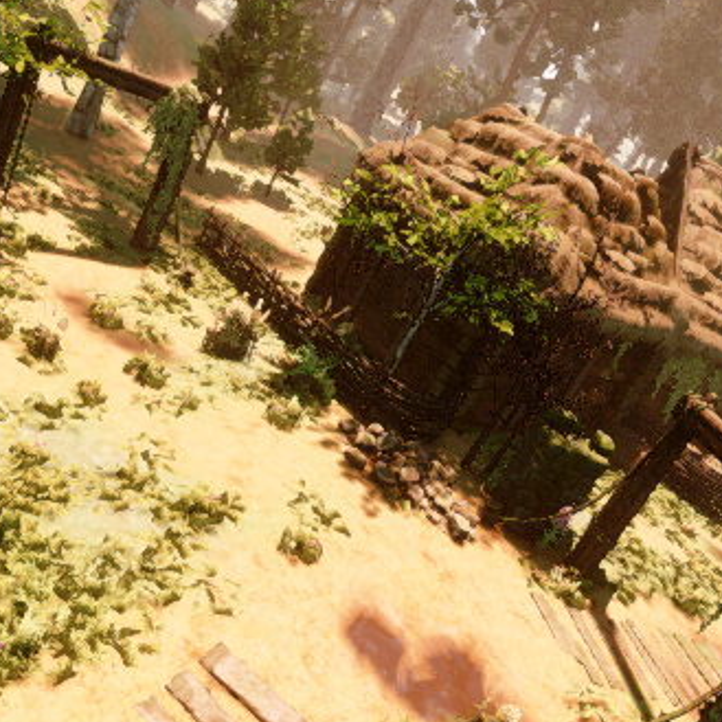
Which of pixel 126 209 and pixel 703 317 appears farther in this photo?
pixel 703 317

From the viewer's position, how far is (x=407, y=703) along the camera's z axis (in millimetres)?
7697

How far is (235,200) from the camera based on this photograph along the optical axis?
81.1 ft

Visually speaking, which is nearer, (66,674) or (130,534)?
(66,674)

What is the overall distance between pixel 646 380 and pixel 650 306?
3.53 metres

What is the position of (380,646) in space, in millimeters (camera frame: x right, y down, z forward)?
(225, 3243, 8244)

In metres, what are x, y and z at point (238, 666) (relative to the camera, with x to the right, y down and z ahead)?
(-1.18, 2.91, 6.93)

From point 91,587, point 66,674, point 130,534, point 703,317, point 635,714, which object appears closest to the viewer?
point 66,674

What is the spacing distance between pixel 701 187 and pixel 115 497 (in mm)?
18920

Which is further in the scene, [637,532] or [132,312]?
[637,532]

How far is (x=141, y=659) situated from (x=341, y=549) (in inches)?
133

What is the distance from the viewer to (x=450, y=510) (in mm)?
11575

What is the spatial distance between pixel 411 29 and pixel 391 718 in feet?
159

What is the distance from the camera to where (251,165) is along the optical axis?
3093 cm

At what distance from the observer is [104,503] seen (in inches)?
316

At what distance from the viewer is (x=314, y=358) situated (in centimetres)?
1338

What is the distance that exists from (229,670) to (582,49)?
54595 millimetres

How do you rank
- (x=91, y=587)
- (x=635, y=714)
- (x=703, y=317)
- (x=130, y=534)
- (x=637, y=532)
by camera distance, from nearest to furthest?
(x=91, y=587), (x=130, y=534), (x=635, y=714), (x=637, y=532), (x=703, y=317)

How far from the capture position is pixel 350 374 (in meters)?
13.4

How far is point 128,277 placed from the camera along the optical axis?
1407 cm

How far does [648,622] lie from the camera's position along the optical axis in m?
11.7

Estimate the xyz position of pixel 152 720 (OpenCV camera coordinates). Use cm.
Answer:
(-175, 300, 609)

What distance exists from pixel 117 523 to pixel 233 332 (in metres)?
5.86
